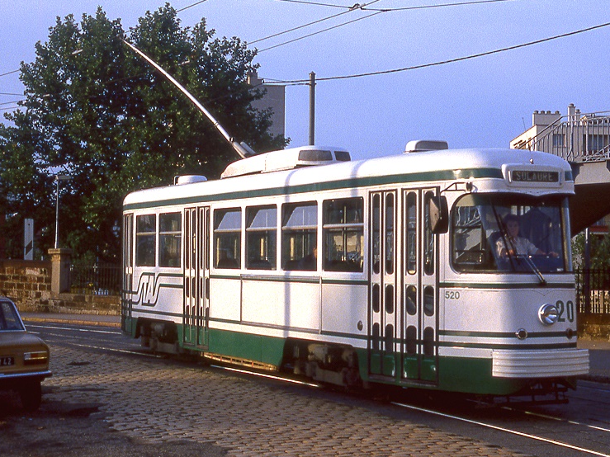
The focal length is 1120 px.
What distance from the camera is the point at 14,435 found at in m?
11.7

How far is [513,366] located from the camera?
471 inches

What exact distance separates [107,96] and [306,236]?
3005 centimetres

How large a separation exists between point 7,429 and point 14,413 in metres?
1.21

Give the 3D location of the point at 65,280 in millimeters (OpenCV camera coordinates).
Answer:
(-8788, 1894, 41355)

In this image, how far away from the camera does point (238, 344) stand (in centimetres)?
1691

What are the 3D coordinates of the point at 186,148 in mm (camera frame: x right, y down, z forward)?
(-4440, -2979, 41874)

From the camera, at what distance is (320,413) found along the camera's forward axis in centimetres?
1280

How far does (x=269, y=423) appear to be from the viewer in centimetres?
1196

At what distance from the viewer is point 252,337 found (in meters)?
16.4

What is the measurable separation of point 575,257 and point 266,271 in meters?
48.1

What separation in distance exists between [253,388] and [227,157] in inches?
1100

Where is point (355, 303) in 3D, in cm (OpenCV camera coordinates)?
(63, 94, 1388)

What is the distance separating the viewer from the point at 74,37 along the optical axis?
1744 inches

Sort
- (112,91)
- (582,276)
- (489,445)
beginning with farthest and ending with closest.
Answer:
(112,91) → (582,276) → (489,445)

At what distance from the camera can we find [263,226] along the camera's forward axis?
1619 centimetres

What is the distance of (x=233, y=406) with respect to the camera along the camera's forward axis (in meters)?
13.5

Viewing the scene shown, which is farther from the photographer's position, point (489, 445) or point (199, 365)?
point (199, 365)

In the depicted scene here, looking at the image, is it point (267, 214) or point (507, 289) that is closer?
point (507, 289)

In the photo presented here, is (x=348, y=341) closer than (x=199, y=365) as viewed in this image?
Yes

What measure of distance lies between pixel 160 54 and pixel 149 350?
884 inches

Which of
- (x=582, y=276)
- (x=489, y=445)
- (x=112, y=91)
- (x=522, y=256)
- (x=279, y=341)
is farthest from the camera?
(x=112, y=91)

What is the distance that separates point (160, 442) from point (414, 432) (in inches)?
99.9
